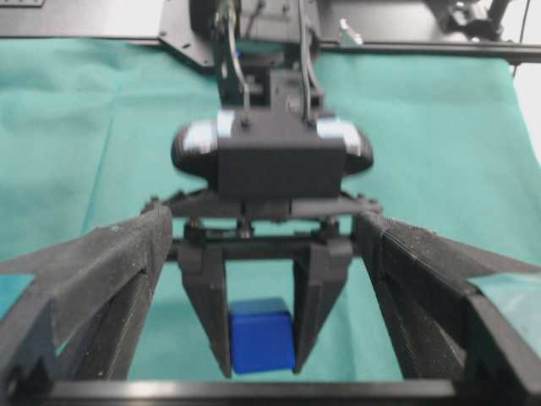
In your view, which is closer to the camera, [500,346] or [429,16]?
[500,346]

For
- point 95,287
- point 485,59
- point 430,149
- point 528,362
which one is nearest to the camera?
point 528,362

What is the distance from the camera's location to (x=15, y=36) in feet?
2.183

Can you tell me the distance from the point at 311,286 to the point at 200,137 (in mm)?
93

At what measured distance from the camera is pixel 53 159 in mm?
543

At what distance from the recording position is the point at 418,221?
1.671 feet

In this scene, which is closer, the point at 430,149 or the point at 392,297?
the point at 392,297

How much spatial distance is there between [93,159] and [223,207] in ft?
1.070

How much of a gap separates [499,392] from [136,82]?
23.13 inches

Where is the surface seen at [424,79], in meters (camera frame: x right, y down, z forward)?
(0.195, -0.144, 0.639)

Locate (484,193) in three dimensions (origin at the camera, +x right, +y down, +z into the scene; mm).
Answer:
(222, -7, 534)

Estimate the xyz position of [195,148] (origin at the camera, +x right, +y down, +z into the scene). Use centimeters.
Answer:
(-2.8, -2.2, 22.9)

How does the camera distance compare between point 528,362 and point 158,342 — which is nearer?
point 528,362

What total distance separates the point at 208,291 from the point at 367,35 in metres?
0.527

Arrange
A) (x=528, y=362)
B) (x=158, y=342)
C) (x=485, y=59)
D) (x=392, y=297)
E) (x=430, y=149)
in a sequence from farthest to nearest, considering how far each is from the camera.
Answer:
(x=485, y=59) → (x=430, y=149) → (x=158, y=342) → (x=392, y=297) → (x=528, y=362)

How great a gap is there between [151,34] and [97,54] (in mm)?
73

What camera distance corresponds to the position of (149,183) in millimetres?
528

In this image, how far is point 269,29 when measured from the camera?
0.291 m

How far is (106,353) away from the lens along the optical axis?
125mm

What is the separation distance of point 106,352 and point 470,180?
1.603 feet

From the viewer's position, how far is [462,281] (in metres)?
0.101

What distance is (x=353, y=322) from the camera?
442mm

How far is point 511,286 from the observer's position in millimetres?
96
